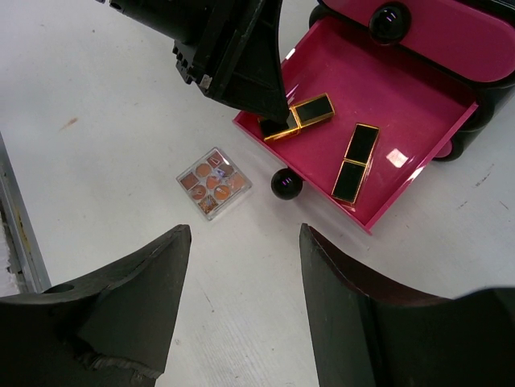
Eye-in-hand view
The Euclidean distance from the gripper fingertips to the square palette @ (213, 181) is 24.3cm.
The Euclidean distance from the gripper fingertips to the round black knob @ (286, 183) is 15.2cm.
